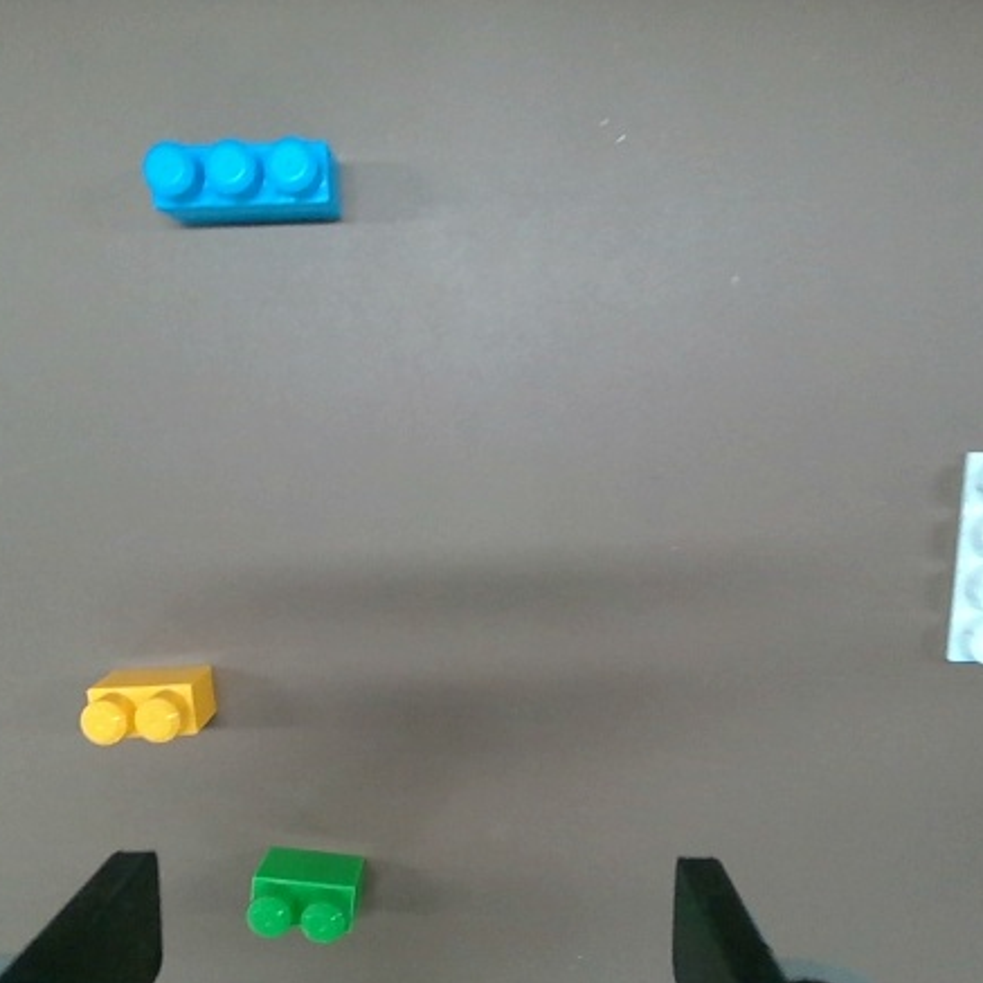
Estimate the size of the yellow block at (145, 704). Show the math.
Real span ≈ 7.3 cm
Edges: (85, 709), (215, 700)
Span in pixels = √((215 - 85)² + (709 - 700)²) = 130 px
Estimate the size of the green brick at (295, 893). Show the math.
Real span ≈ 6.3 cm
Edges: (252, 889), (357, 901)
Span in pixels = √((357 - 252)² + (901 - 889)²) = 106 px
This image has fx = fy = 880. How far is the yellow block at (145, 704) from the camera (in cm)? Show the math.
Distance from the camera = focal length × real span / span in pixels = 880 × 7.3 / 130 = 49.4 cm
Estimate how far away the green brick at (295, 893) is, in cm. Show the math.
Distance from the camera = focal length × real span / span in pixels = 880 × 6.3 / 106 = 52.3 cm
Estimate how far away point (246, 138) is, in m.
0.490
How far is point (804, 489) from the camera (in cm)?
51.9
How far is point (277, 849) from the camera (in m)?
0.558
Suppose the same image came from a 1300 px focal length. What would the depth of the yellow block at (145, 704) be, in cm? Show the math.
Distance from the camera = focal length × real span / span in pixels = 1300 × 7.3 / 130 = 73.0 cm
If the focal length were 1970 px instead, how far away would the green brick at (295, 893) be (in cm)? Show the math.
Distance from the camera = focal length × real span / span in pixels = 1970 × 6.3 / 106 = 117.1 cm
